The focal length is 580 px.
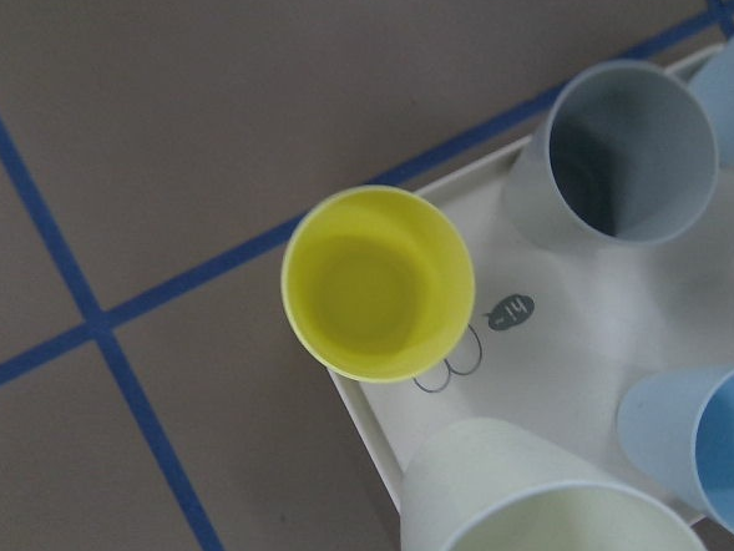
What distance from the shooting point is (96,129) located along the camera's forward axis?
0.340m

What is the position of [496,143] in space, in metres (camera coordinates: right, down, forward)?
(0.080, -0.081, 0.357)

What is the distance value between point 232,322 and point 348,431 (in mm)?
91

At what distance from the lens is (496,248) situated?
0.343 m

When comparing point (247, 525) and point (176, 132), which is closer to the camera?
point (247, 525)

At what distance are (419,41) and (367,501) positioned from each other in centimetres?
27.7

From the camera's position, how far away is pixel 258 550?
317 mm

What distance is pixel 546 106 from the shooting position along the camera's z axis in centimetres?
36.3

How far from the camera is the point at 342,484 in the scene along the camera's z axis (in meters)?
0.324

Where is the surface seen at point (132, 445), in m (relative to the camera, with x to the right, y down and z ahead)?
(-0.129, 0.094, 0.319)

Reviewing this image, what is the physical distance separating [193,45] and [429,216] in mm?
190

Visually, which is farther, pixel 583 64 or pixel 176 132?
pixel 583 64

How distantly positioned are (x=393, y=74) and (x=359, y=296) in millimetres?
140

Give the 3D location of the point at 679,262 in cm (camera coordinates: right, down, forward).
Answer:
(19.0, -0.8, 35.0)

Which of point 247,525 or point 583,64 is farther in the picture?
point 583,64

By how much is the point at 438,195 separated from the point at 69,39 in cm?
23.8

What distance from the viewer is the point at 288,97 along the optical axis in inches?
13.82

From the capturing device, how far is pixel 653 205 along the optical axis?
30.0 cm

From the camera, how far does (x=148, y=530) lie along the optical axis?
31.4 cm

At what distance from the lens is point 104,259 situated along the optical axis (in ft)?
1.085

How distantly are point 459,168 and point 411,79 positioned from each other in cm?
6.3
